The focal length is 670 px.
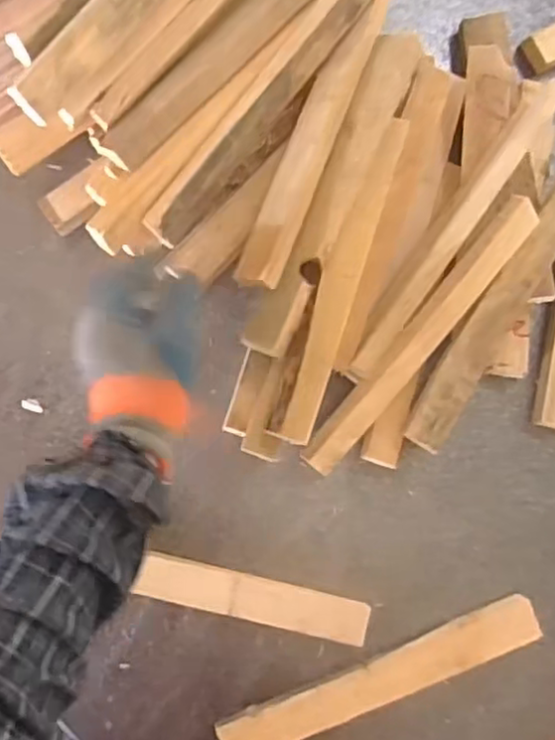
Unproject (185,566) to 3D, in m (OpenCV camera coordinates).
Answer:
(-0.079, 0.166, 0.555)

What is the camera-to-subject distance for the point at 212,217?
572 mm

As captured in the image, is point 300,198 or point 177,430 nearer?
point 177,430

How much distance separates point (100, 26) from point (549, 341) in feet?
1.558

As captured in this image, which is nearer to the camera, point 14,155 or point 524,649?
point 14,155

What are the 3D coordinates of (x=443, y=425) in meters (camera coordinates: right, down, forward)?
(0.141, 0.048, 0.583)

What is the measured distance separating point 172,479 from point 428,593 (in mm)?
250

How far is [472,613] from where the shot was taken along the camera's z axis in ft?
1.943

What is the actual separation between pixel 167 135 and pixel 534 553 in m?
0.486

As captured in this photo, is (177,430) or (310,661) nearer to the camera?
(177,430)

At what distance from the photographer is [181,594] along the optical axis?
54.7 centimetres

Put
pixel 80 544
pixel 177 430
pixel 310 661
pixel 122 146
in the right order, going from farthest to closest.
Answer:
pixel 310 661
pixel 122 146
pixel 177 430
pixel 80 544

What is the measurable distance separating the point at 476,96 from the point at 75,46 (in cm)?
36.0

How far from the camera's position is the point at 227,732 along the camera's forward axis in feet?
1.772

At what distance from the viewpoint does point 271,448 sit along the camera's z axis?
537mm

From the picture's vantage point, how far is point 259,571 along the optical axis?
22.60 inches

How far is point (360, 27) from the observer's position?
0.566m

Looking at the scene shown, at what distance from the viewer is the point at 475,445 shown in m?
0.621

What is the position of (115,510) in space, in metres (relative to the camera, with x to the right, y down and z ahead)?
(-0.103, 0.089, 0.415)

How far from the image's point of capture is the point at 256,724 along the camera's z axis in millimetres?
540

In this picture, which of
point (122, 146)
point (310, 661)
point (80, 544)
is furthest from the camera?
point (310, 661)

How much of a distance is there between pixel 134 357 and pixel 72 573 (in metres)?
0.144

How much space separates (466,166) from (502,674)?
0.450 m
